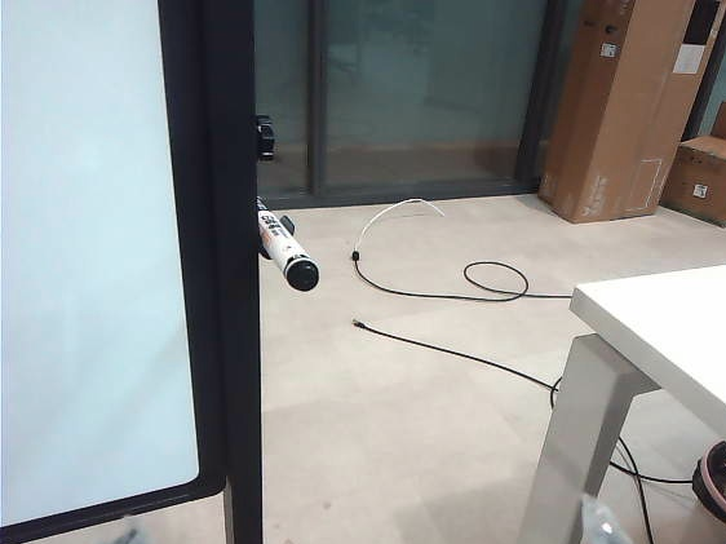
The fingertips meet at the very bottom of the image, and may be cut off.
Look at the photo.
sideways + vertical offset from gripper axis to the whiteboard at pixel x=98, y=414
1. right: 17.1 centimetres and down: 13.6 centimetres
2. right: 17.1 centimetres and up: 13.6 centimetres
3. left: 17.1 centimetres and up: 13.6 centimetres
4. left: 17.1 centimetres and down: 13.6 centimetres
4.
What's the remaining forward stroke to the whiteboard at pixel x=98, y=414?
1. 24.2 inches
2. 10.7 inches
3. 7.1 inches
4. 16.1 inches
3.
